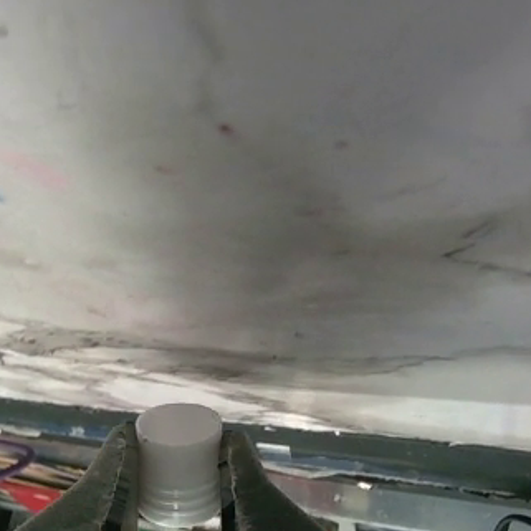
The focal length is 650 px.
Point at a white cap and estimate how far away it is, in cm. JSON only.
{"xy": [181, 434], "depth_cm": 13.6}
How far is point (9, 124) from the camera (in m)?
0.062
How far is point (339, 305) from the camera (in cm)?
9.4
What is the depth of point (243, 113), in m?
0.054
